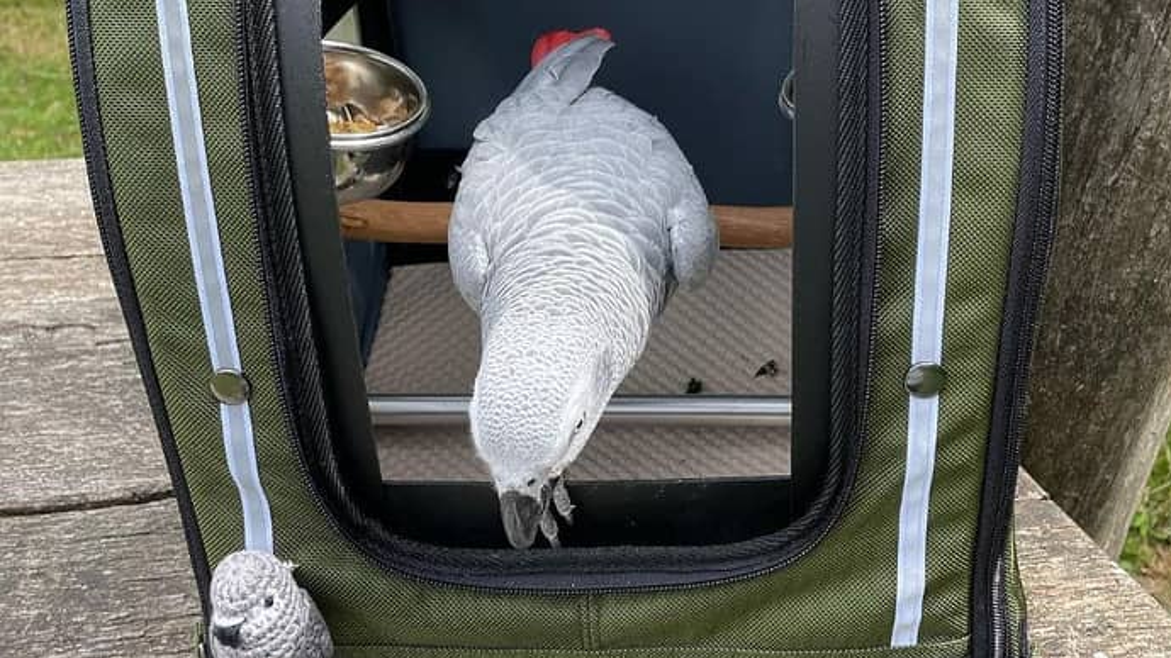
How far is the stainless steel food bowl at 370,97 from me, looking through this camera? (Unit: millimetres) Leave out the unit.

881

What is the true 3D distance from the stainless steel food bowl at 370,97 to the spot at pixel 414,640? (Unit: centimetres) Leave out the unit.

33.0

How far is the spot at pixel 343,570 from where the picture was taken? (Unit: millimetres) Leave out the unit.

608

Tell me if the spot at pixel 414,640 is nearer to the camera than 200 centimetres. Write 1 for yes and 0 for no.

1

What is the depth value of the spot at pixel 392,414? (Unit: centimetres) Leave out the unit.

78.0

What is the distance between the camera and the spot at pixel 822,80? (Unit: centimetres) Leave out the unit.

56.1

